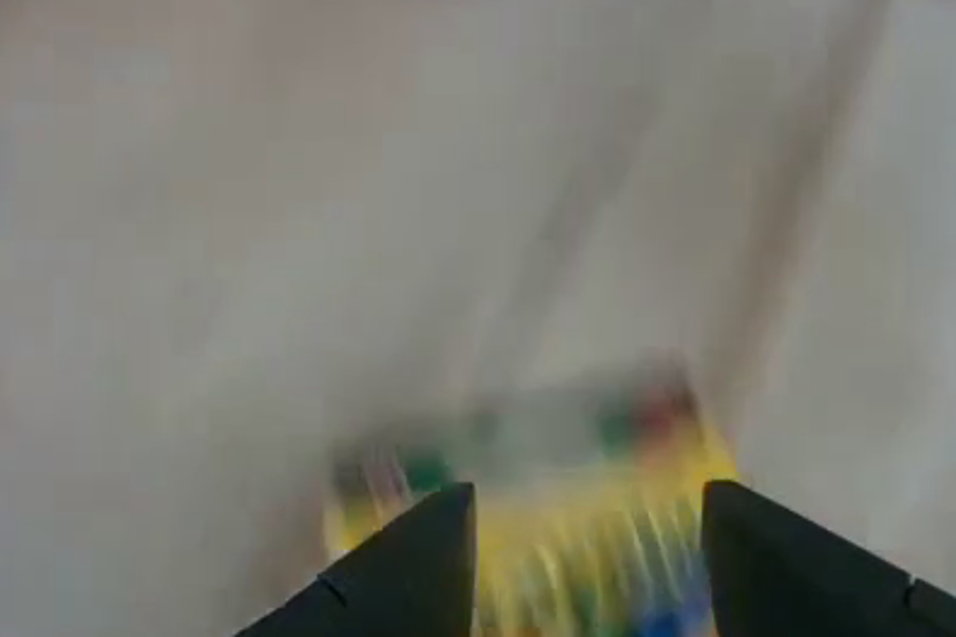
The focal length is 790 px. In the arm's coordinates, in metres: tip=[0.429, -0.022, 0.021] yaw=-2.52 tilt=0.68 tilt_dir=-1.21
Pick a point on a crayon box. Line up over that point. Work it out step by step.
Crayon box: at (555, 572)
Spot straight below the gripper: (559, 528)
Offset right in the image: about -0.001 m
Offset up in the image: about -0.007 m
Image right, in the arm's axes = (cos(yaw), sin(yaw)) = (cos(-2.52), sin(-2.52)) = (-0.813, -0.582)
Image up, in the arm's axes = (-sin(yaw), cos(yaw)) = (0.582, -0.813)
Move = offset right * image right + offset up * image up = -0.001 * (-0.813, -0.582) + (-0.007) * (0.582, -0.813) = (-0.003, 0.006) m
New position = tip + move = (0.429, -0.022) + (-0.003, 0.006) = (0.426, -0.016) m
Length of the move = sqrt((-0.003)^2 + 0.006^2) = 0.007 m
Lined up already (within 0.02 m)? 0.007 < 0.02, so yes
